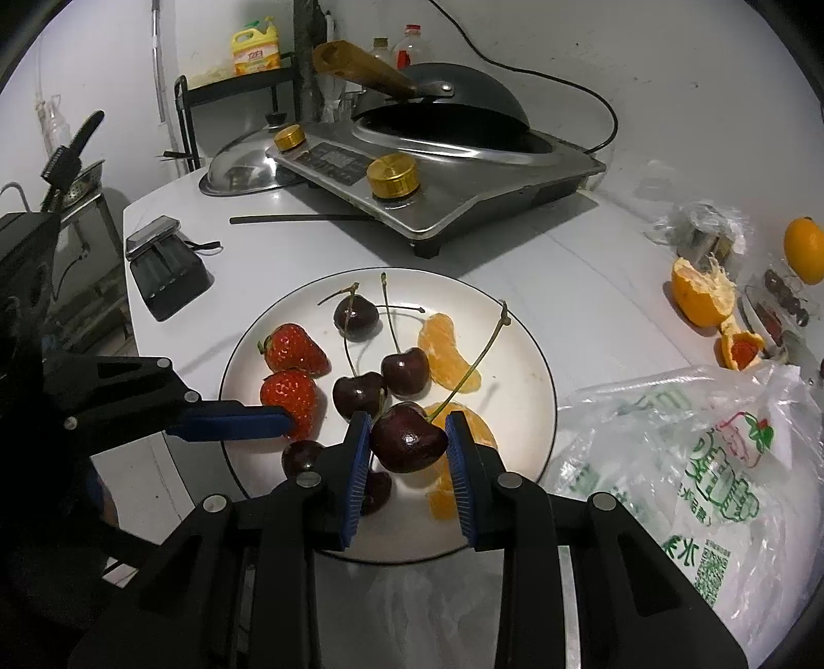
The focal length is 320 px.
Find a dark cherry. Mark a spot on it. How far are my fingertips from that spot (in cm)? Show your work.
Where the fingertips would meet: at (410, 423), depth: about 12.9 cm
Dark cherry: at (353, 393), depth: about 15.6 cm
Ahead = object depth - fingertip depth = 15.6 - 12.9 = 2.7 cm
Right of the fingertips: about -2.8 cm
Down from the fingertips: about -0.8 cm
Straight-line distance = sqrt(ahead^2 + right^2 + down^2) = sqrt(2.7^2 + (-2.8)^2 + (-0.8)^2) = 4.0 cm
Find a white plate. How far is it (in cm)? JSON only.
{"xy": [516, 395], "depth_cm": 17.6}
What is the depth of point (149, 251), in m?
0.251
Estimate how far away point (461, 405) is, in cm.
16.7
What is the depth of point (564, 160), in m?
0.312
